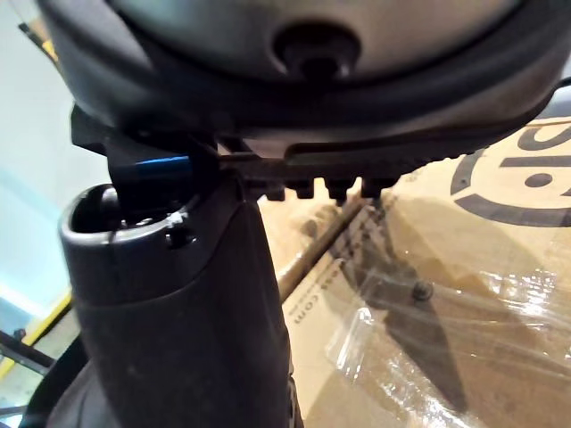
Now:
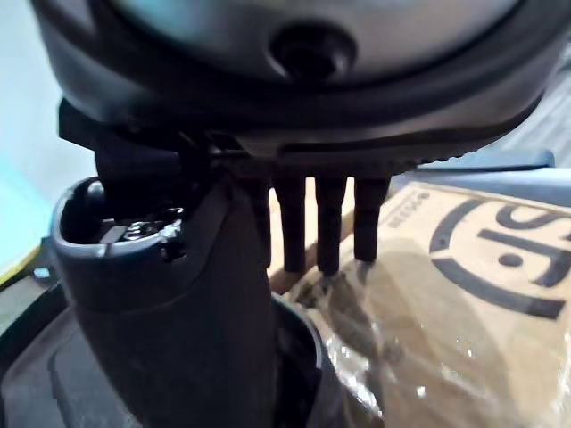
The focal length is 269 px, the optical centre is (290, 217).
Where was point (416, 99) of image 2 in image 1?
on the gripper
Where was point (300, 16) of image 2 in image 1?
on the gripper
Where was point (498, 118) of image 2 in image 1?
on the gripper
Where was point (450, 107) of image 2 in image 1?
on the gripper
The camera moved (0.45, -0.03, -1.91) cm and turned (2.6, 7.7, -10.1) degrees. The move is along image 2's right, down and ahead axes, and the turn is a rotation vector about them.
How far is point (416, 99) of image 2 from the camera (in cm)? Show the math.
Match in image 1: it moves with the camera, so can't triangulate
Depth by eye ≈ 5.1 cm
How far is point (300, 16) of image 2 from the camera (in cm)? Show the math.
Match in image 1: it moves with the camera, so can't triangulate
Depth by eye ≈ 4.5 cm
